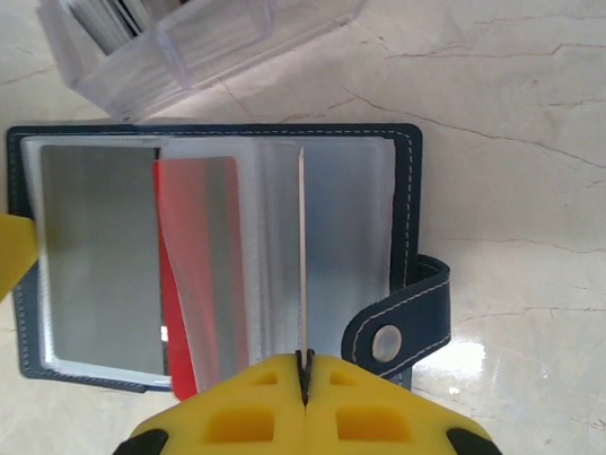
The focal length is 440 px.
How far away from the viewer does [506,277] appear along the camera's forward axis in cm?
14.6

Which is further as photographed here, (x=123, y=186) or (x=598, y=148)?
(x=123, y=186)

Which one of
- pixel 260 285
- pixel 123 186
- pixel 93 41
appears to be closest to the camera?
pixel 93 41

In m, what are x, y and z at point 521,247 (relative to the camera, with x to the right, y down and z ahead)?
(0.070, 0.006, 0.143)

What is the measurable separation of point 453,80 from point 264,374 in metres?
0.107

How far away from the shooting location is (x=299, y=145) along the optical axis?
0.150 meters

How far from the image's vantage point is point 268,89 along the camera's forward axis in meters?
0.151

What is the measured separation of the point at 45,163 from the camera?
0.175 meters

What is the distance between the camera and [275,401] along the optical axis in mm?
72

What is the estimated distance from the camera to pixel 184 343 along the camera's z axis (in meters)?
0.152

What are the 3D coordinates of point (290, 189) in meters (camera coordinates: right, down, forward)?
(-0.004, -0.012, 0.140)

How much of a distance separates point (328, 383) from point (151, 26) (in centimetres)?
9.1

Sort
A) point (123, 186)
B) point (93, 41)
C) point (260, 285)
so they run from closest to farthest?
point (93, 41) → point (260, 285) → point (123, 186)

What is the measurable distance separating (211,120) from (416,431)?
0.125 metres

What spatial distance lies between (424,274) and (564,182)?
0.169ft

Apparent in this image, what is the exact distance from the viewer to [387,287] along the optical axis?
154 millimetres

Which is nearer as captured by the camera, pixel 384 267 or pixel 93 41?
pixel 93 41

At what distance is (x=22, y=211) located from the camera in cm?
17.8

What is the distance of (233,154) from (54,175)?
0.086 metres

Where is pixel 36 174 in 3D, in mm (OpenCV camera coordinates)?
(-108, -22, 177)

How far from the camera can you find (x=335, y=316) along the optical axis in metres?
0.159

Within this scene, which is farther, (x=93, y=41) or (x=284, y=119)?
(x=284, y=119)

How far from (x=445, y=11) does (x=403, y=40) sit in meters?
0.015
